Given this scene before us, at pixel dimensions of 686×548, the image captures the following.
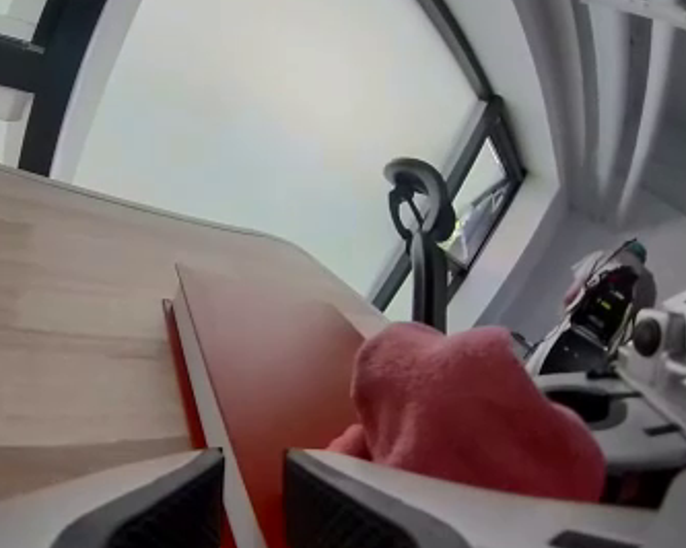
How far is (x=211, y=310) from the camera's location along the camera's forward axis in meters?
0.183

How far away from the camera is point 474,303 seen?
2.327 meters

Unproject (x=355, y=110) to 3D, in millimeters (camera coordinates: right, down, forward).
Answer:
(67, -599, 1110)

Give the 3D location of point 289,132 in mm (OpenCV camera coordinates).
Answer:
(-158, -469, 981)

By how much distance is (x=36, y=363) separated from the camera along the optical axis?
0.335 feet

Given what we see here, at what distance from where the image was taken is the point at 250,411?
12.7 cm

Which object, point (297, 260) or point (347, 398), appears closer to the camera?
point (347, 398)

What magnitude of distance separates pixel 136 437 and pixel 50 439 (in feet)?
0.129

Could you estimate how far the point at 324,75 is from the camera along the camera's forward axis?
0.958 metres

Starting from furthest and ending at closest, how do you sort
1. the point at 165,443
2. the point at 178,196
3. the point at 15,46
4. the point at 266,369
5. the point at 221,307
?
the point at 178,196 → the point at 15,46 → the point at 221,307 → the point at 266,369 → the point at 165,443

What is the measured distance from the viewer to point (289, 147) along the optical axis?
1008 millimetres

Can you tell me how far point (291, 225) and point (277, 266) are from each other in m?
0.733

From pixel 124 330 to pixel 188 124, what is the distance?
0.799m

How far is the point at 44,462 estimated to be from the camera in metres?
0.071

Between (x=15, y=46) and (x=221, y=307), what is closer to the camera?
(x=221, y=307)

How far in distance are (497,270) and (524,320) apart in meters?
0.630

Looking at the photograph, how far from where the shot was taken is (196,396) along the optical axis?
145mm

